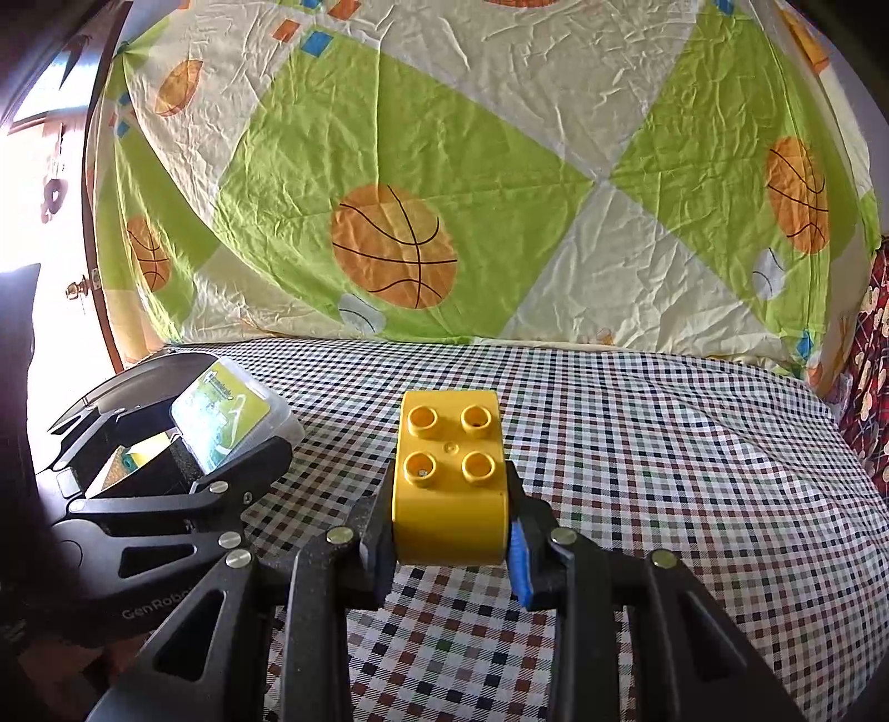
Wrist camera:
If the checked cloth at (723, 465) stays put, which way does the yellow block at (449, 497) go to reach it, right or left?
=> right
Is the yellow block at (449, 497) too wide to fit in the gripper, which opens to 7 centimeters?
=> no
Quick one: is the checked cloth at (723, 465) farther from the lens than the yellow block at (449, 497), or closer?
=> farther
